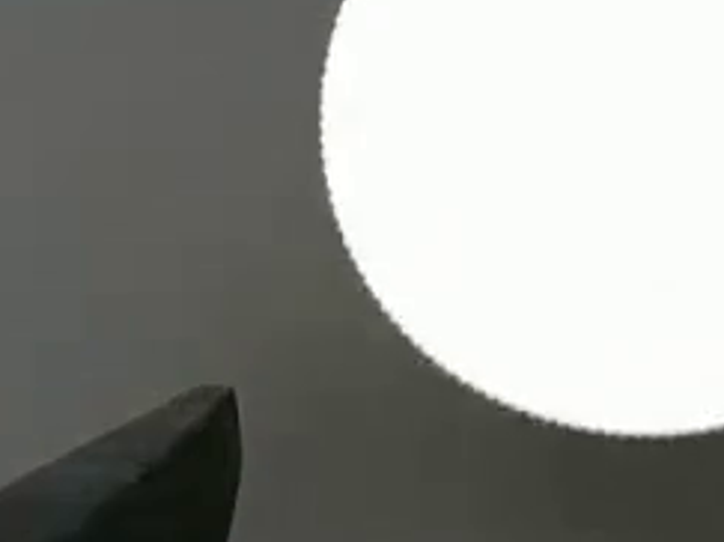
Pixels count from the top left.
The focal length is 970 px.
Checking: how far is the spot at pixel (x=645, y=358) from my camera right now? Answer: The picture puts the spot at pixel (x=645, y=358) at a depth of 2.9 inches.
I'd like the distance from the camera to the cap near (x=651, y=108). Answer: In this image, the depth of the cap near (x=651, y=108) is roughly 2.8 inches.
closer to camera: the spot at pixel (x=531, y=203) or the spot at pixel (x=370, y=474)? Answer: Of the spot at pixel (x=370, y=474) and the spot at pixel (x=531, y=203), the one nearer the lens is the spot at pixel (x=531, y=203).
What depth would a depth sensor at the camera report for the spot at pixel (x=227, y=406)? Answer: The depth of the spot at pixel (x=227, y=406) is 4.1 inches.
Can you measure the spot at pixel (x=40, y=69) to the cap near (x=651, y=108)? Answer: The real-world distance between the spot at pixel (x=40, y=69) and the cap near (x=651, y=108) is approximately 4.3 inches.
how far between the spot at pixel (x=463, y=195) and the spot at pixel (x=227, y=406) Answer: A straight line from the spot at pixel (x=463, y=195) to the spot at pixel (x=227, y=406) would be 1.6 inches long.
